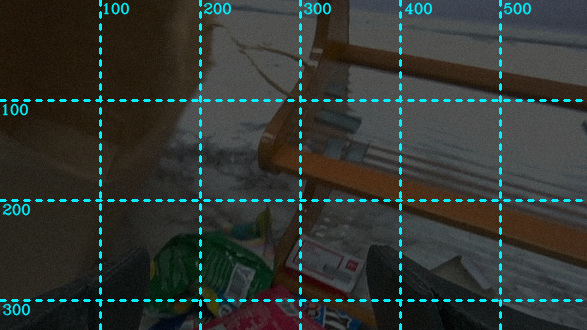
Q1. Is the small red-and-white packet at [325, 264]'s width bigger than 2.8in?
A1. no

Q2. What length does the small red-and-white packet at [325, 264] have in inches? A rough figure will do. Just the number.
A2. 3

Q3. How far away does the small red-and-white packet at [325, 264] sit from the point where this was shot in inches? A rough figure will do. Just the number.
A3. 15

